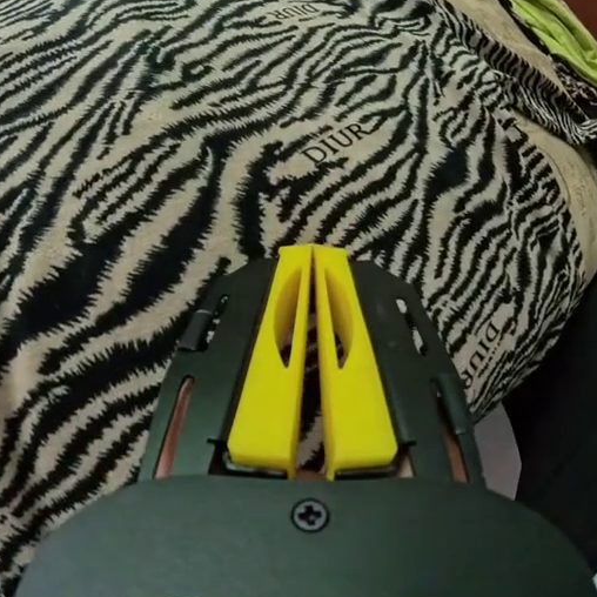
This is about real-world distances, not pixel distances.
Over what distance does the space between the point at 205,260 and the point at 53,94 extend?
147 mm

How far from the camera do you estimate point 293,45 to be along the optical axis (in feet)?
0.719

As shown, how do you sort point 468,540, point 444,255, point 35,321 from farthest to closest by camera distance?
1. point 444,255
2. point 35,321
3. point 468,540

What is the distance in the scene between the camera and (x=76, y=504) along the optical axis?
0.379 feet

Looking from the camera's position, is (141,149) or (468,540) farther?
(141,149)

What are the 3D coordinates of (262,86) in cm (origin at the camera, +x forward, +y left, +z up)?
(19.9, 2.6, 14.5)

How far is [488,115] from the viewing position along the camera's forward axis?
266 mm

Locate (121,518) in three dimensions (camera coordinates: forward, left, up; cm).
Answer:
(4.8, 3.2, -4.0)

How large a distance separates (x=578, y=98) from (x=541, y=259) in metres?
0.571

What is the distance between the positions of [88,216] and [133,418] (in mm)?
99

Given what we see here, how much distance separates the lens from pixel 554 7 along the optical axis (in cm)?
44.8

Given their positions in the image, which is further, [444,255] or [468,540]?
[444,255]

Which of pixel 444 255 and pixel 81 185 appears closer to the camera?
pixel 81 185

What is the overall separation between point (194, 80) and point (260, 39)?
0.079 meters

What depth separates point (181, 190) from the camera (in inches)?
6.40

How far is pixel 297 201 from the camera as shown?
18.4 centimetres

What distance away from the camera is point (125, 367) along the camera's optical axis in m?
0.138

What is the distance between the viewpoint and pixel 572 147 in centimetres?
37.9

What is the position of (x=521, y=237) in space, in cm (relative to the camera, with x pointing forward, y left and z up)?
(24.5, -19.3, 4.8)

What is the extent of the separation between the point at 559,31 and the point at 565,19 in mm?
47

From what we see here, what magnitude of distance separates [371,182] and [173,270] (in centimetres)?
13.5

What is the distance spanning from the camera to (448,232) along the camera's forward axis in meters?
0.215

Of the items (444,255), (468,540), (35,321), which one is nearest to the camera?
(468,540)
